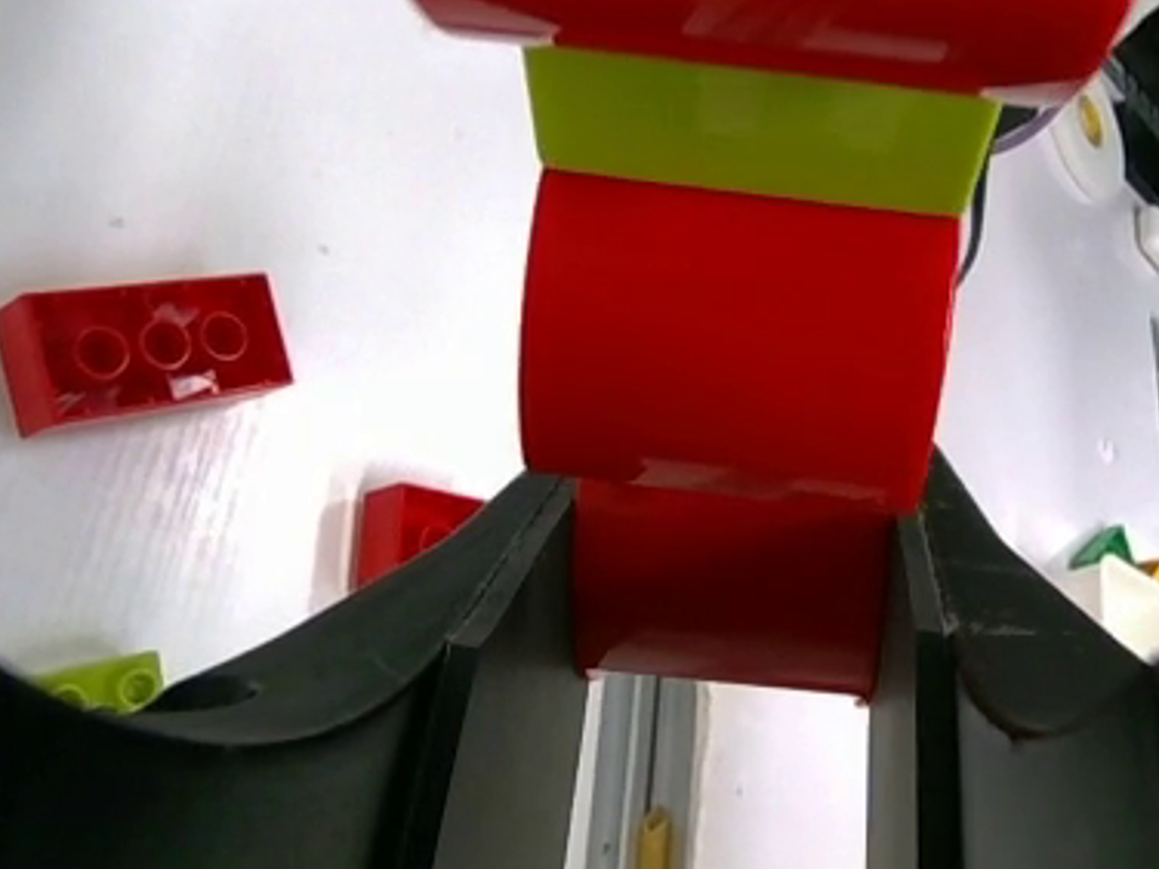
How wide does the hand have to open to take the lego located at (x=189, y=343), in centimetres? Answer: 3.2 cm
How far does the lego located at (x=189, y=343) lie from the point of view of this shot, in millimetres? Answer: 307 mm
